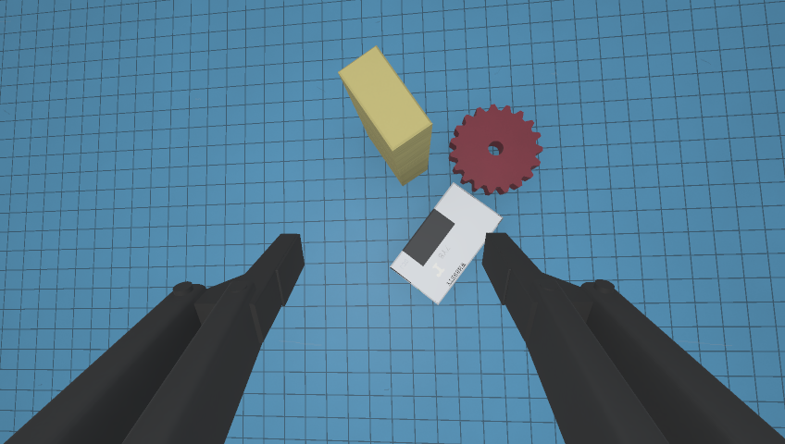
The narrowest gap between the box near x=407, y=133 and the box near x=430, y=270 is 17 millimeters.
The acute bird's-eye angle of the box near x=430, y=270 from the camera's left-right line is 53 deg.
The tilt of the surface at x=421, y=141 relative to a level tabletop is 90 deg.
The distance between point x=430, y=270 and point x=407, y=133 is 82 millimeters.
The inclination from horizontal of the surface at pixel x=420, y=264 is 0 deg.
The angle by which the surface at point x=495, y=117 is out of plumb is 90 deg.
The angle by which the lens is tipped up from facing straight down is 6 deg.
